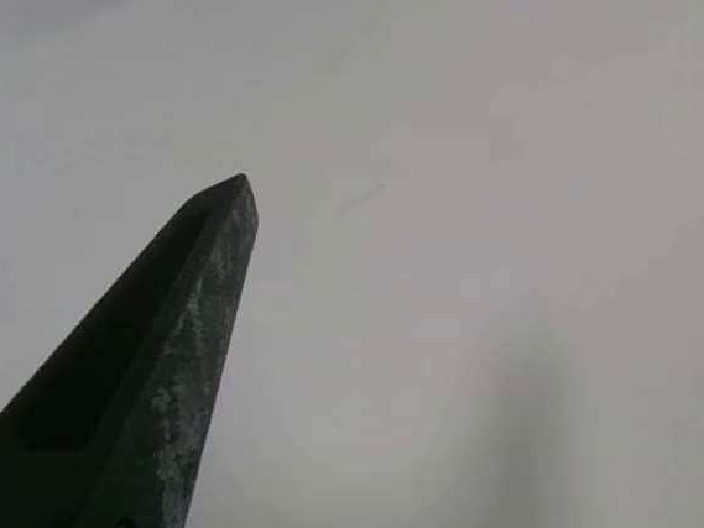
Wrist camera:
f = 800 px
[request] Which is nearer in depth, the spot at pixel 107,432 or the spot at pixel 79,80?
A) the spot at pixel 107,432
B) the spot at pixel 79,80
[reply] A) the spot at pixel 107,432
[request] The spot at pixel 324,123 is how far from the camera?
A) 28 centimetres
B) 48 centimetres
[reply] A) 28 centimetres
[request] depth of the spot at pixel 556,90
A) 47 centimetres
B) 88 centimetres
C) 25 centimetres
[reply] C) 25 centimetres
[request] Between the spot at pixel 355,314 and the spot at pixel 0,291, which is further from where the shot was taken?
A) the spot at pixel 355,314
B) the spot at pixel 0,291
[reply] B) the spot at pixel 0,291
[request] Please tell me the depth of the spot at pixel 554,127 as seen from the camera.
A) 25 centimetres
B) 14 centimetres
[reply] A) 25 centimetres
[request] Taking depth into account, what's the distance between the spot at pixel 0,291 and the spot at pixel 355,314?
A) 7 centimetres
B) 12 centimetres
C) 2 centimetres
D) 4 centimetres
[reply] B) 12 centimetres
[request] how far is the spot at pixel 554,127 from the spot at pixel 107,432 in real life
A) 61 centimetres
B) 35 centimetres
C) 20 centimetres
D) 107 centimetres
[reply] C) 20 centimetres
